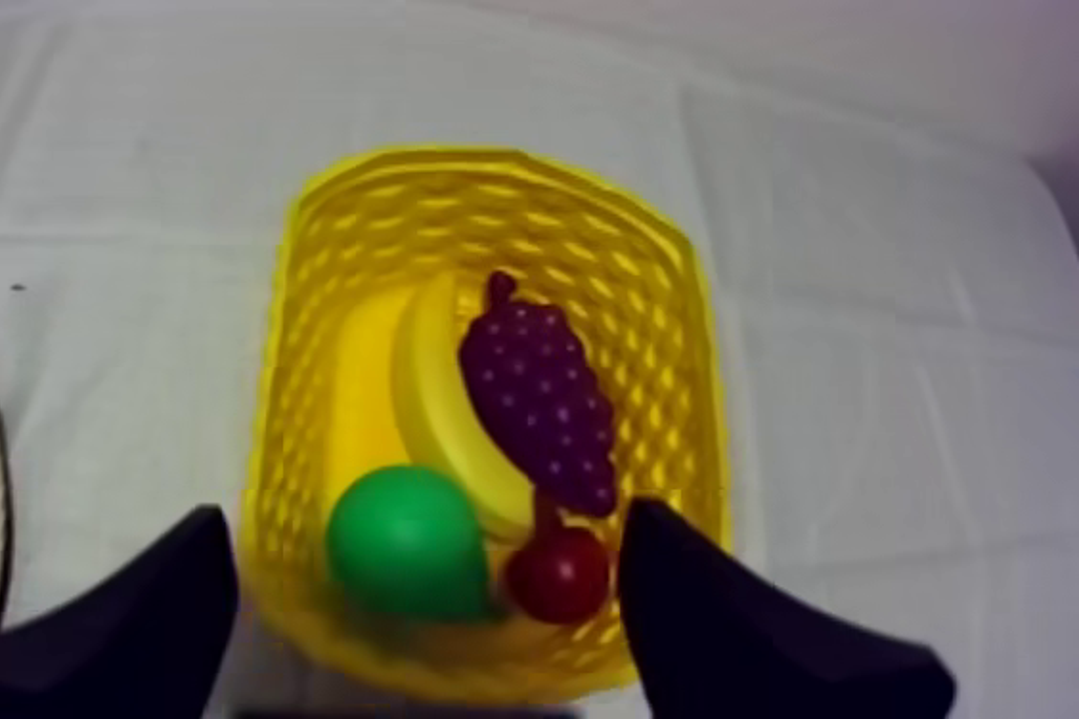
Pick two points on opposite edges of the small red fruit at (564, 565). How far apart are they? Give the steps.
Physical size ≈ 4.6 cm
Opposite edges: (537, 618), (585, 528)
Apparent size = sqrt((585 - 537)^2 + (618 - 528)^2) = 102 px
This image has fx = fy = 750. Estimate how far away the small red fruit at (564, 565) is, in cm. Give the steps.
Depth = focal length * physical size / apparent size = 750 * 4.6 / 102 = 33.8 cm
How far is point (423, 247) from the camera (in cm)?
36.5
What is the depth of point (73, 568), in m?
0.309
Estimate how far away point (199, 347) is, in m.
0.365
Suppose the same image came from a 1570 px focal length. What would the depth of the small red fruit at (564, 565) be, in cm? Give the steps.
Depth = focal length * physical size / apparent size = 1570 * 4.6 / 102 = 70.8 cm
